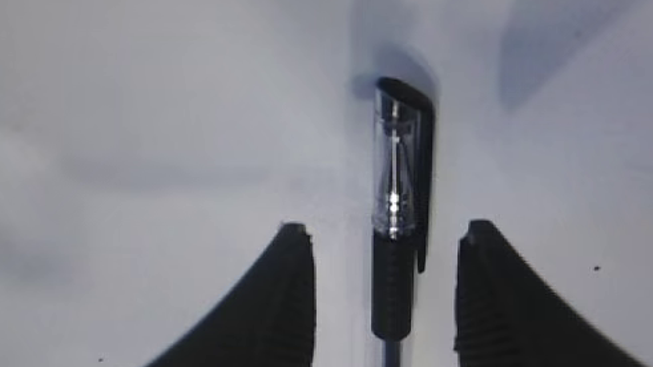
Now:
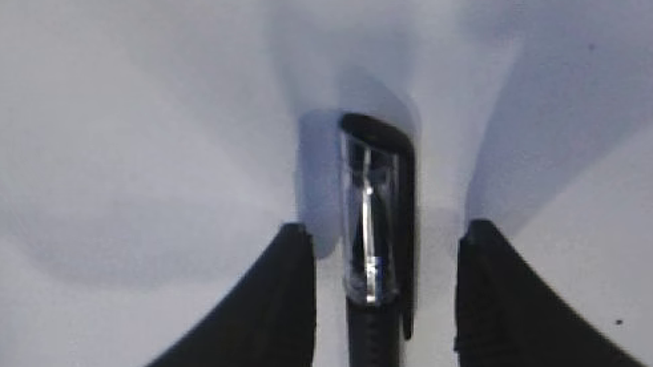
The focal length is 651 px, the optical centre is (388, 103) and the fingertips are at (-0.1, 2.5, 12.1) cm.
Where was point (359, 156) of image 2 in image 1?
[389, 110]
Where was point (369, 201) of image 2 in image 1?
[396, 148]
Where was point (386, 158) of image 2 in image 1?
[411, 113]
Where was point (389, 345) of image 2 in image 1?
[405, 271]
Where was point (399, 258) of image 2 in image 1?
[417, 198]
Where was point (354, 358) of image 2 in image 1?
[376, 282]
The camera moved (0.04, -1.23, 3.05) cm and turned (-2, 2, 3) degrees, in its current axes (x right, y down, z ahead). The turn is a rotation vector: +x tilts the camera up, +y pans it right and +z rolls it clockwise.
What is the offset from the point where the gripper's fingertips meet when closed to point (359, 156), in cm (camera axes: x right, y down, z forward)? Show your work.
In image 1: (389, 110)
Lens distortion: small
Corrected for the turn = (389, 110) rotated by (2, -2, -3) degrees = (366, 88)
Disparity in y = 88 − 156 = -68 px
Pixels from centre = 88 − 103 = -15 px
Depth = (focal length × move down − pixels from centre × move ahead) ÷ disparity = (651 × (-1.23) − (-15) × 3.05) ÷ (-68) = (-800.73 − (-45.75)) ÷ (-68) = -754.98 ÷ (-68) = 11.1 cm
Right of the camera = (x − centre x) × depth ÷ focal length = (359 − 388) × 11.1 ÷ 651 = -0.5 cm
Down from the camera = (y − centre y) × depth ÷ focal length = (156 − 103) × 11.1 ÷ 651 = 0.9 cm
From the fingertips = (right, down, depth) − fingertips = (-0.5, 0.9, 11.1) − (-0.1, 2.5, 12.1) = (-0.4, -1.6, -1.0) cm
If I closed now, would that point be between the fingertips? no
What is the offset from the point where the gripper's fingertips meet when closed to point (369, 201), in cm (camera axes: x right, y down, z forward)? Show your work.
In image 1: (396, 148)
Lens distortion: small
Corrected for the turn = (396, 148) rotated by (2, -2, -3) degrees = (375, 125)
Disparity in y = 125 − 201 = -76 px
Pixels from centre = 125 − 103 = 22 px
Depth = (focal length × move down − pixels from centre × move ahead) ÷ disparity = (651 × (-1.23) − 22 × 3.05) ÷ (-76) = (-800.73 − 67.1) ÷ (-76) = -867.83 ÷ (-76) = 11.4 cm
Right of the camera = (x − centre x) × depth ÷ focal length = (369 − 388) × 11.4 ÷ 651 = -0.3 cm
Down from the camera = (y − centre y) × depth ÷ focal length = (201 − 103) × 11.4 ÷ 651 = 1.7 cm
From the fingertips = (right, down, depth) − fingertips = (-0.3, 1.7, 11.4) − (-0.1, 2.5, 12.1) = (-0.2, -0.8, -0.7) cm
If I closed now, would that point be between the fingertips? maybe
